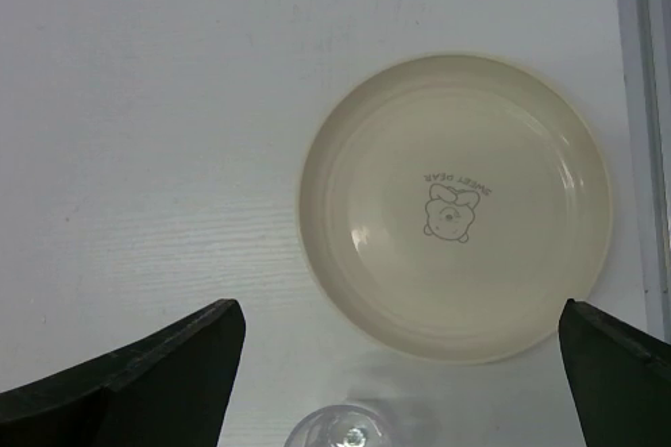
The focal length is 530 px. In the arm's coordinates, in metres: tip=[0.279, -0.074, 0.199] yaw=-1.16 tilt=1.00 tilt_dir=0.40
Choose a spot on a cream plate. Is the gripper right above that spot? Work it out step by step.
Cream plate: at (454, 205)
Where the gripper would land: (400, 311)
Gap right in the picture ≈ 0.036 m
Gap up in the picture ≈ 0.068 m
Picture right, in the arm's axes = (cos(yaw), sin(yaw)) = (cos(-1.16), sin(-1.16)) = (0.399, -0.917)
Picture up, in the arm's axes = (-sin(yaw), cos(yaw)) = (0.917, 0.399)
Move = gap right * picture right + gap up * picture up = 0.036 * (0.399, -0.917) + 0.068 * (0.917, 0.399) = (0.077, -0.006) m
Goal = tip + move = (0.279, -0.074) + (0.077, -0.006) = (0.356, -0.080) m
Distance to move = sqrt(0.077^2 + (-0.006)^2) = 0.077 m
Lined up (within 0.02 m)? 0.077 >= 0.02, so no
